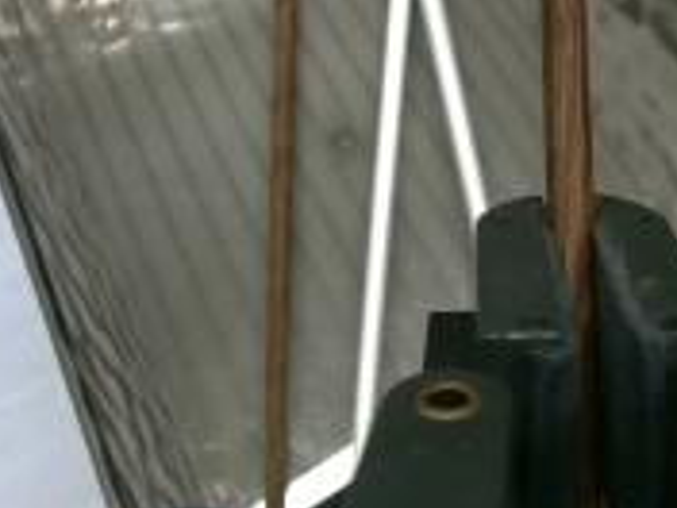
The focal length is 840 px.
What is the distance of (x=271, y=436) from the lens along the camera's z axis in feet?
0.733

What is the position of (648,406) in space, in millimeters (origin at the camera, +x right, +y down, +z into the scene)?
(29, 14, 75)

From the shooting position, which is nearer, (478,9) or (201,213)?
(201,213)

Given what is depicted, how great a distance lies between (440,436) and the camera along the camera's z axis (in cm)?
6.8

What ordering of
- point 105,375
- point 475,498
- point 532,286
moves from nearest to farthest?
1. point 475,498
2. point 532,286
3. point 105,375

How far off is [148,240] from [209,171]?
1.07 inches

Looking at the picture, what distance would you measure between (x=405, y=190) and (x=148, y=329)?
81mm

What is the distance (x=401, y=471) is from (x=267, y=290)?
7.07 inches

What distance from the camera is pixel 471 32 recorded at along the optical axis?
0.891ft

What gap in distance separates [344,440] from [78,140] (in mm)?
124

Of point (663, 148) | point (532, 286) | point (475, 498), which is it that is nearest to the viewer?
point (475, 498)

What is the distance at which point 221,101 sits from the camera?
0.887 feet

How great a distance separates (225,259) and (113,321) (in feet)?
0.149

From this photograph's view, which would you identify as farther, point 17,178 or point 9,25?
point 9,25

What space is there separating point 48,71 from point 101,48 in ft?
0.058

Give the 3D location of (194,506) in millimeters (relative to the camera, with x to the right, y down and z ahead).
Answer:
(-34, 62, 220)

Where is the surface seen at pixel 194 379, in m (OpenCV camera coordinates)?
(-0.037, 0.033, 0.235)

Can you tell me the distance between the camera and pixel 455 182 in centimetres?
25.0

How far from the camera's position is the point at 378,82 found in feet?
0.877

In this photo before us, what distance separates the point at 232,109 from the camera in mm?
269

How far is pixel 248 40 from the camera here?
0.279 metres

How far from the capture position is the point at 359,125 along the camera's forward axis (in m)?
0.261
